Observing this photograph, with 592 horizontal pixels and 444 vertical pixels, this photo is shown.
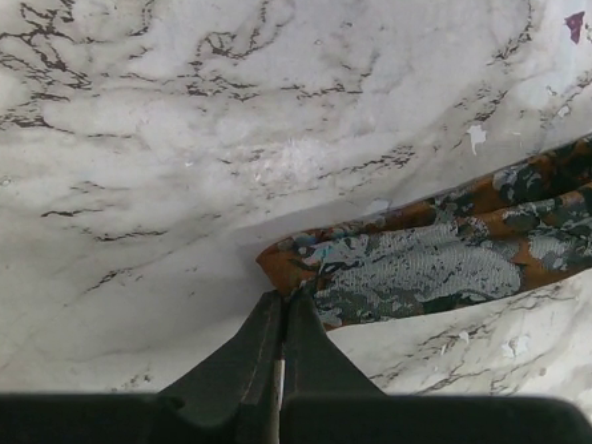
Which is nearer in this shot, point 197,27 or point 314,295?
point 197,27

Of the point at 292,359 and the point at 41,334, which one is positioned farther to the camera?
the point at 41,334

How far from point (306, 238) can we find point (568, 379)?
0.517 feet

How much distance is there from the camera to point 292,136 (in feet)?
0.465

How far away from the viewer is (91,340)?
5.60 inches

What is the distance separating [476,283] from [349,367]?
0.269ft

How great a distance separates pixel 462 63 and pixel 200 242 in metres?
0.092

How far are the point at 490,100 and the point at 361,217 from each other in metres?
0.054

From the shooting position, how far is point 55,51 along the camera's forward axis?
11.6 cm

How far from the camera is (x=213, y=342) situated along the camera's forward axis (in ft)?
0.512

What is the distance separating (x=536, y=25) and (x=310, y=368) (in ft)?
0.424

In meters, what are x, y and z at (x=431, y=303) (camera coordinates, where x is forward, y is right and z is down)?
(0.157, 0.041, 0.025)

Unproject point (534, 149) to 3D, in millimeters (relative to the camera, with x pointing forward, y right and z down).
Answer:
(173, 80, -24)

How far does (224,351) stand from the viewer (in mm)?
99

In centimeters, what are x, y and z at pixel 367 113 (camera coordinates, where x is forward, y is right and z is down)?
(14.7, 2.0, -3.0)

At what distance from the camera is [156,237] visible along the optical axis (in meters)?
0.138

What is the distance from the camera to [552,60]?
0.535 ft

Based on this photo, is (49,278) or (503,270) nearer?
(49,278)

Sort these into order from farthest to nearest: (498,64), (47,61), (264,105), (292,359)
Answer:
(498,64), (264,105), (47,61), (292,359)

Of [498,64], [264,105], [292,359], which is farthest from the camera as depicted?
[498,64]

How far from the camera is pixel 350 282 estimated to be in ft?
0.488

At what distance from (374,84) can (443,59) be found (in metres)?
0.023

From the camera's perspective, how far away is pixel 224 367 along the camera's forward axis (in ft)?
0.297
